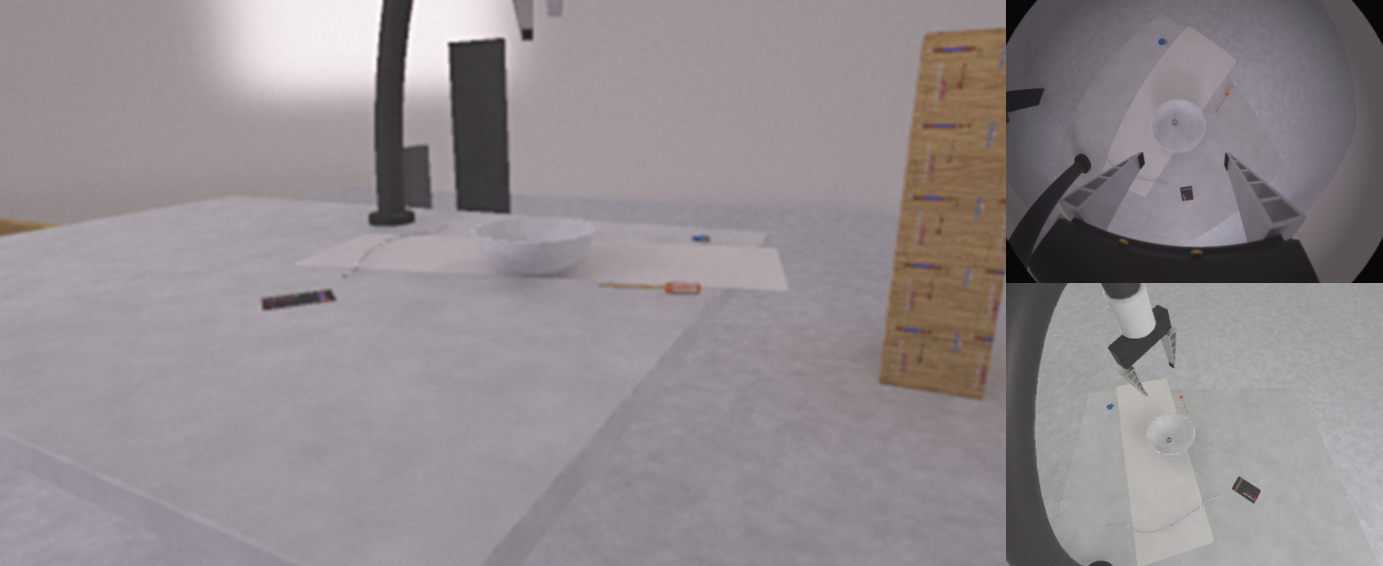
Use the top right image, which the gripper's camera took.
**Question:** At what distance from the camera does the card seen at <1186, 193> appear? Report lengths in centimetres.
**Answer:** It's about 55.7 centimetres away.

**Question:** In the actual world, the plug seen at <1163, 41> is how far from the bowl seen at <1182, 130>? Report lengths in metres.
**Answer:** The distance is about 0.326 metres.

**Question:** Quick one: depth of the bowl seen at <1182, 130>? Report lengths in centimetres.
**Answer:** It's 46.0 centimetres away.

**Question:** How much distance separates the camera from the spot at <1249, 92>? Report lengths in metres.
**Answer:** It's 1.145 metres away.

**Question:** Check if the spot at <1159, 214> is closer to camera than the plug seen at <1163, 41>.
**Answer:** no

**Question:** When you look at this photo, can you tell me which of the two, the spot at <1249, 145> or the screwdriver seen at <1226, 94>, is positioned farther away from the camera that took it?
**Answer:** Farther: the spot at <1249, 145>

